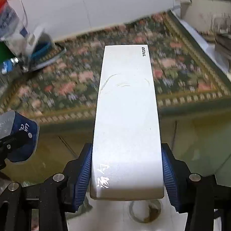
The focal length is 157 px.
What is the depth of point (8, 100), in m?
0.430
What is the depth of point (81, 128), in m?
0.348
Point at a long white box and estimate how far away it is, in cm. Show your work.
Location: (126, 115)
Edge pixels: (94, 123), (158, 122)
Apparent span = √((158 - 94)² + (123 - 122)²) = 64 px
Physical span ≈ 5.1 cm
Depth = focal length × physical span / apparent span = 157 × 5.1 / 64 = 12.5 cm
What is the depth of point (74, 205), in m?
0.061
